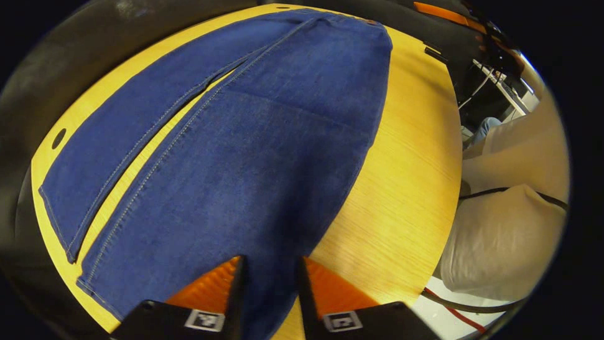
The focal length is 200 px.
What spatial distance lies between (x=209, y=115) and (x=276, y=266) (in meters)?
0.189

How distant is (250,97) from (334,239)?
195 mm

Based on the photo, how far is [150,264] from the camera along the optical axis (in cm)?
11.6

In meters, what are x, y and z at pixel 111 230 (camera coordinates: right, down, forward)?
(-0.192, 0.067, 0.123)

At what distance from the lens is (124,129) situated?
186 millimetres

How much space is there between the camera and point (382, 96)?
238 mm

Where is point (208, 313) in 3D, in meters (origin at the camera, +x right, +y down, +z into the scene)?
(-0.038, 0.071, 0.058)

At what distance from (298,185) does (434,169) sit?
163mm

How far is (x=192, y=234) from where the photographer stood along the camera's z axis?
136 millimetres

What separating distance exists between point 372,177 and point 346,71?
0.614 ft

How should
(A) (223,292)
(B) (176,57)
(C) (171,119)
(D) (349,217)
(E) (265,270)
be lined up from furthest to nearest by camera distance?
(B) (176,57), (C) (171,119), (D) (349,217), (E) (265,270), (A) (223,292)

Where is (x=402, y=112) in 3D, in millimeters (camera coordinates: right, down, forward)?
(133, -87, 228)

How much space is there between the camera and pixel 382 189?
0.178 m

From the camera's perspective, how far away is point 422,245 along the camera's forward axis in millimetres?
161

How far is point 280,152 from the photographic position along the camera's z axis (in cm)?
18.1

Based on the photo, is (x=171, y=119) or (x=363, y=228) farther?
(x=171, y=119)

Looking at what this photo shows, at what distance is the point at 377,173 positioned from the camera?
0.185m

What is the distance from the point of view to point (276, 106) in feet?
0.696

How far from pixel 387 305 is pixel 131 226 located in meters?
0.214

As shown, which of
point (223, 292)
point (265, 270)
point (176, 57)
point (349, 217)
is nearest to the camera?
point (223, 292)

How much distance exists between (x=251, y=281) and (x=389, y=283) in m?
0.125

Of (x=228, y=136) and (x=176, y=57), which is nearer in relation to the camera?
(x=228, y=136)

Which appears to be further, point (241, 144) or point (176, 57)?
point (176, 57)
